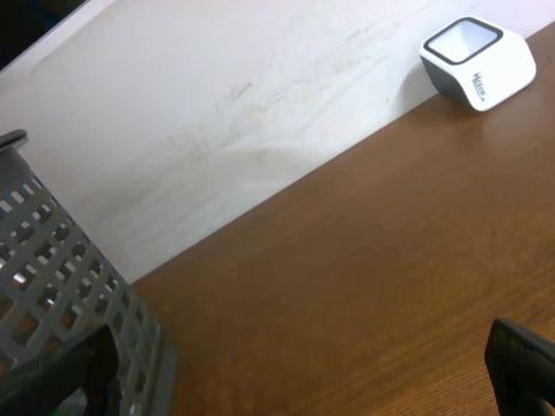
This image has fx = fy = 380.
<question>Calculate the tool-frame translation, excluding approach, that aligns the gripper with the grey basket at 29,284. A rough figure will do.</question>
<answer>8 inches left and 4 inches down.</answer>
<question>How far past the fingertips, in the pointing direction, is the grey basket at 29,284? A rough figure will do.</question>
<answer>6 inches.</answer>
